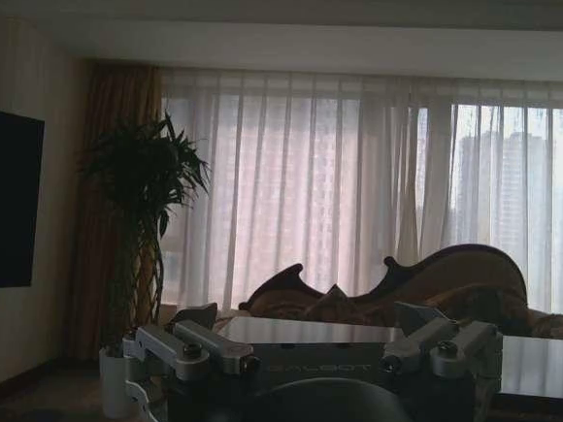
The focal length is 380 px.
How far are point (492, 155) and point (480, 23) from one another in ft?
3.823

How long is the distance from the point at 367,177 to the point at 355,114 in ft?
1.606

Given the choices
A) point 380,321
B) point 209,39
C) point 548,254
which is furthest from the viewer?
point 548,254

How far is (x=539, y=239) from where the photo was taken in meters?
2.798

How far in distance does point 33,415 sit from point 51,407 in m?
0.105

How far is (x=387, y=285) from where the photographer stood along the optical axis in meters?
2.265

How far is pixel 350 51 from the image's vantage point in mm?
2457

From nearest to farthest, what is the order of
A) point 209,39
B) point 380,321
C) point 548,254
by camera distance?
point 380,321 < point 209,39 < point 548,254

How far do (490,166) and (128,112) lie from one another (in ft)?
9.080

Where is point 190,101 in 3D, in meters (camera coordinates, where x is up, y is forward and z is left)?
(0.864, 3.049, 0.715)

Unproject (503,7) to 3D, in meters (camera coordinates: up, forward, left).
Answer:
(1.085, 2.038, -1.181)

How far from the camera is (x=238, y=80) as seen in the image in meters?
3.027

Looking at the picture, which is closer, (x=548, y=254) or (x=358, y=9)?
(x=358, y=9)

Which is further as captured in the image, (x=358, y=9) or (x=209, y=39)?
(x=209, y=39)

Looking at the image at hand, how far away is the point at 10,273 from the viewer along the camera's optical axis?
2.030 m

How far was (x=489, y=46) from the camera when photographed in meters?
2.241

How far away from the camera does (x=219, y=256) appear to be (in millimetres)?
2942

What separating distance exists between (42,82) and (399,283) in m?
2.542

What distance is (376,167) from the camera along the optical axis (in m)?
2.919

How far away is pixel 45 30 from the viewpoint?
7.832 ft

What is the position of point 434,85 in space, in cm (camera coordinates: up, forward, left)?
(96.7, 295.7, -118.1)

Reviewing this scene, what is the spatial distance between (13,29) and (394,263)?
2602 millimetres

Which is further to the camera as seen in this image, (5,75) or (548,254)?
(548,254)
